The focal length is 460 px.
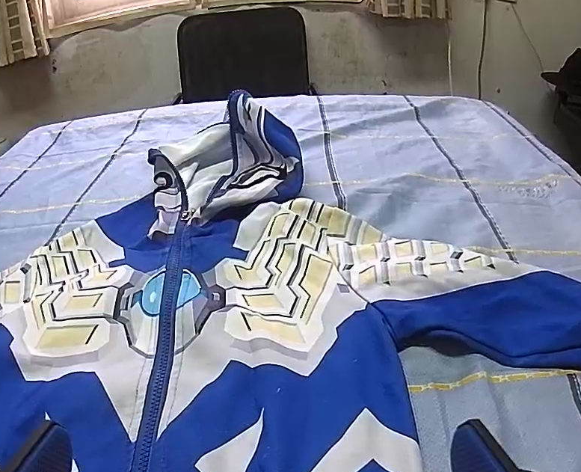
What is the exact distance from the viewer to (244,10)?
4.577 ft

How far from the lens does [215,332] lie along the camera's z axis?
1.042ft

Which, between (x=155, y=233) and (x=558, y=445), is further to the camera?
(x=155, y=233)

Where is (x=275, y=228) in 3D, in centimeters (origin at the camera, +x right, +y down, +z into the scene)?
(-1.3, -0.7, 41.4)

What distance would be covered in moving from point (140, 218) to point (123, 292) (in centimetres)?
13.3

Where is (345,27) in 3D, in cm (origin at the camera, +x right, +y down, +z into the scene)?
(19.3, -71.1, 144.4)

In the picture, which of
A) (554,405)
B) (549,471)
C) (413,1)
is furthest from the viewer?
(413,1)

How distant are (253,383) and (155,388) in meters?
0.07

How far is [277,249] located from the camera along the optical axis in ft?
1.31

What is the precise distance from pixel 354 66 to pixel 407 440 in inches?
57.81

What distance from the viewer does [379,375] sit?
0.905ft

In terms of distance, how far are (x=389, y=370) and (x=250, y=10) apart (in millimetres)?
1409

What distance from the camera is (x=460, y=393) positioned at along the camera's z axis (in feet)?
0.89

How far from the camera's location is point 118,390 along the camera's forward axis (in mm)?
278

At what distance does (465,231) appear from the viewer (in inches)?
17.34

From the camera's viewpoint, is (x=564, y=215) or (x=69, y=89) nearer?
(x=564, y=215)

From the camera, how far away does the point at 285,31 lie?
142.2 centimetres
